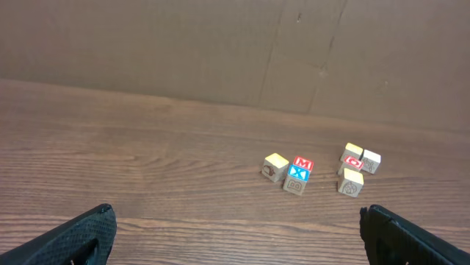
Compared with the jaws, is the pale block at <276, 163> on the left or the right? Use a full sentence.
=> With respect to the fingers, the pale block at <276, 163> is located on the right.
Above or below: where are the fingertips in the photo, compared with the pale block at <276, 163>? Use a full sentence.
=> In the photo, the fingertips are below the pale block at <276, 163>.
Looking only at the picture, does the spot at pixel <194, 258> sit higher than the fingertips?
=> No.
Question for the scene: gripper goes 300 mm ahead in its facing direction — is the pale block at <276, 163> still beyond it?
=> no
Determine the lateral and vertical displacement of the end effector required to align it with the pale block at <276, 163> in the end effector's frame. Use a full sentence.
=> The in-plane displacement from the gripper axis to the pale block at <276, 163> amounts to 64 mm right and 134 mm down.
